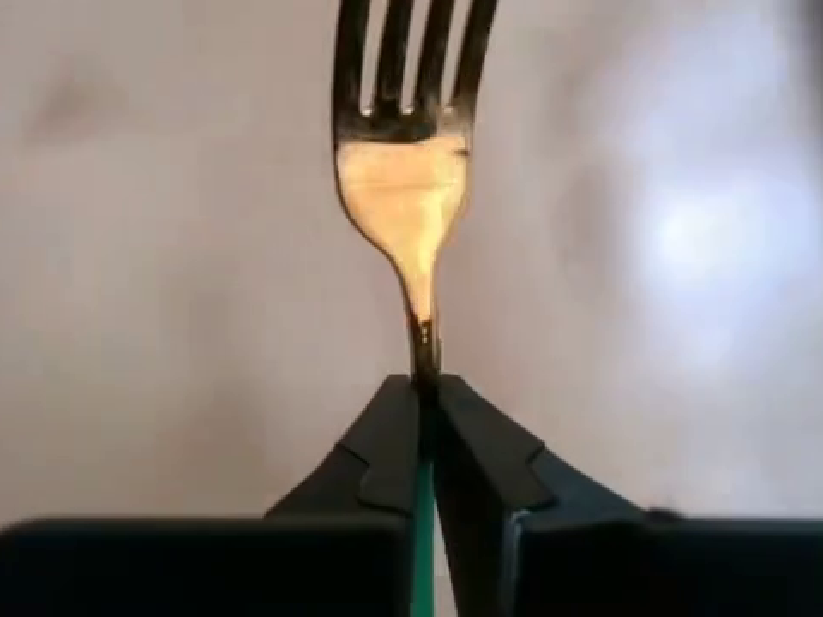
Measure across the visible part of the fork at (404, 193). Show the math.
Physical span ≈ 2.2 cm
Opposite edges: (339, 183), (464, 203)
Apparent span = sqrt((464 - 339)^2 + (203 - 183)^2) = 127 px
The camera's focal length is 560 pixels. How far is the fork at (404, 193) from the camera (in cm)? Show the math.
Depth = focal length * physical span / apparent span = 560 * 2.2 / 127 = 9.7 cm
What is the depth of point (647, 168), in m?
0.26
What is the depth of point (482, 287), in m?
0.21
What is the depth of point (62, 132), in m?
0.15
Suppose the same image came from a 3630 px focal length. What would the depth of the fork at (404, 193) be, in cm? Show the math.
Depth = focal length * physical span / apparent span = 3630 * 2.2 / 127 = 62.9 cm
